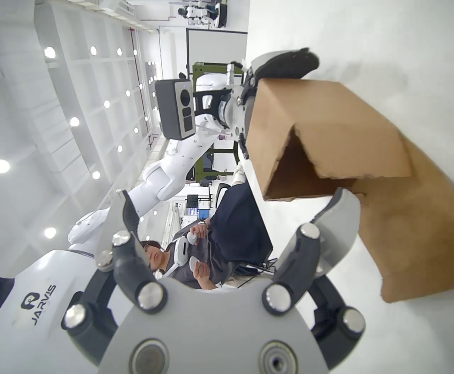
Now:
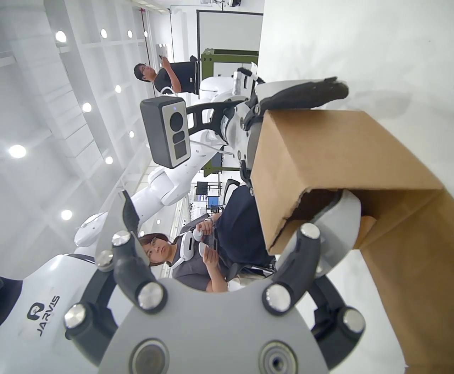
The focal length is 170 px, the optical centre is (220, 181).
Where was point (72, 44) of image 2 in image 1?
[61, 60]
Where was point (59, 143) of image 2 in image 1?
[45, 158]
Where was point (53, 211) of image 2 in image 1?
[36, 229]
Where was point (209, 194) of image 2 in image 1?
[200, 207]
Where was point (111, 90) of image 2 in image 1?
[99, 105]
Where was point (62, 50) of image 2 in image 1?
[51, 66]
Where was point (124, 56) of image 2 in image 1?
[113, 73]
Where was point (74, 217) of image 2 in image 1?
[58, 235]
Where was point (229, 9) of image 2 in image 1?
[216, 28]
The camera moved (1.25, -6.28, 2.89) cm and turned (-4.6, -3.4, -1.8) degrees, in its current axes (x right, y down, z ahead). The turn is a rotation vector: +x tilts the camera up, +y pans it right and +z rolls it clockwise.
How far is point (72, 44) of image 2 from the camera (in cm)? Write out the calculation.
Same point in image 1: (61, 60)
Lens distortion: too large to triangulate
Depth by eye ≈ 370.0 cm
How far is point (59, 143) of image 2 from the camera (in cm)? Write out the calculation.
Same point in image 1: (45, 158)
Lens distortion: too large to triangulate
Depth by eye ≈ 395.1 cm
